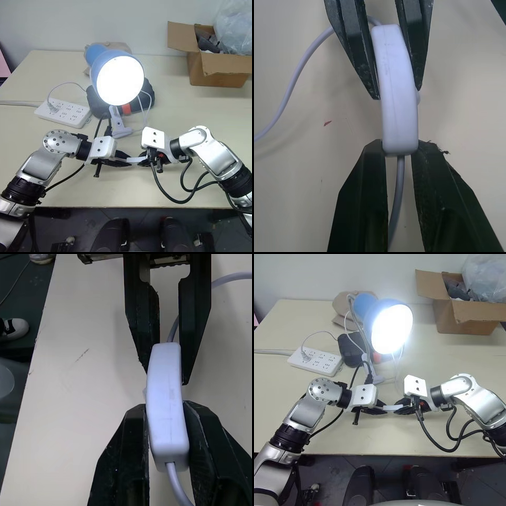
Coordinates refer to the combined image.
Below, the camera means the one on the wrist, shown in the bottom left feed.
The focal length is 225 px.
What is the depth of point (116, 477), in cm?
6.1
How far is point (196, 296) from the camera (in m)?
0.11
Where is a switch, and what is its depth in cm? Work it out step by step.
Pixel: (165, 407)
Opposite edges: (146, 409), (182, 406)
Size in the image = √((182 − 146)² + (409 − 406)²) = 36 px
True size ≈ 1.3 cm
Depth = focal length × true size / size in the image = 225 × 1.3 / 36 = 8.1 cm
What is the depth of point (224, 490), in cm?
6.1
